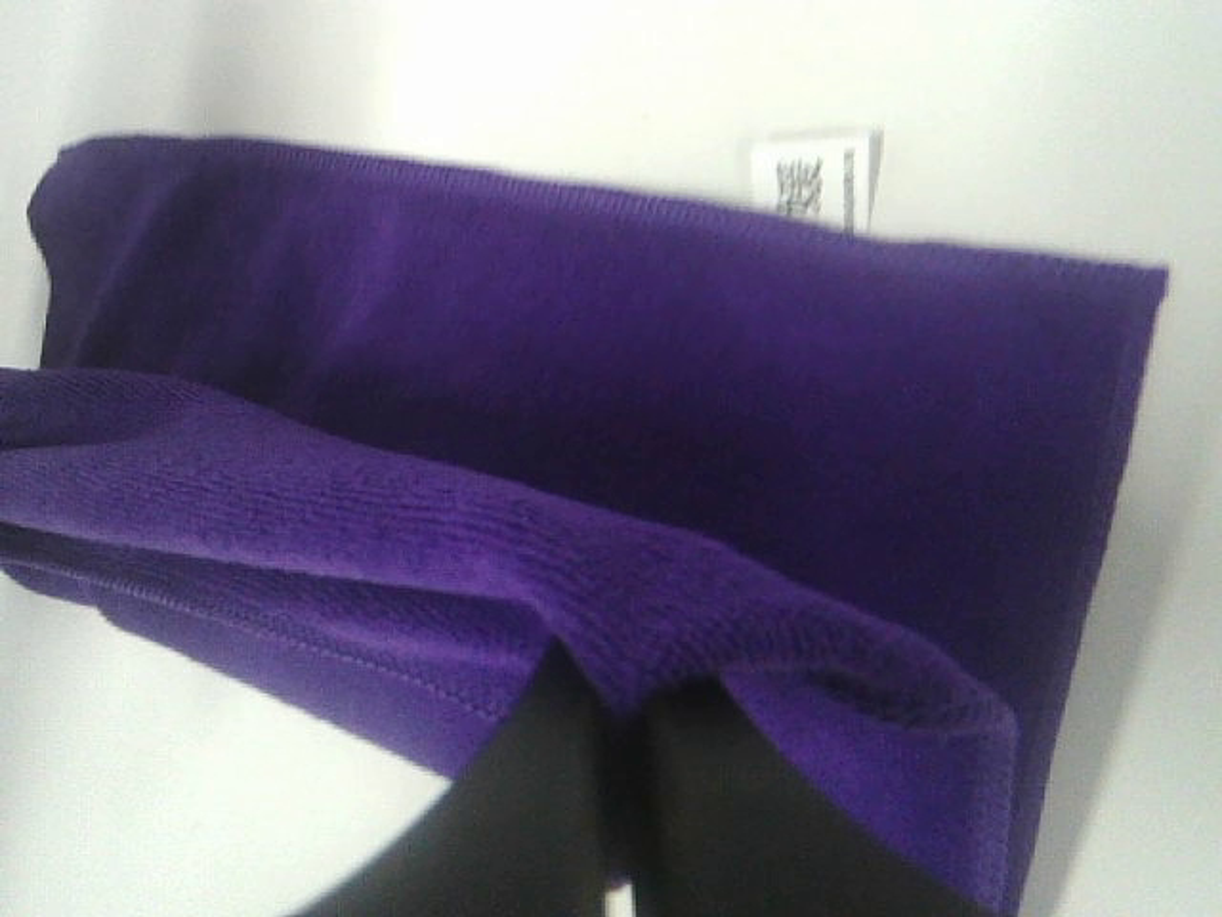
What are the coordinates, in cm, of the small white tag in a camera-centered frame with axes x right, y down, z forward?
4.4, -5.2, 20.4

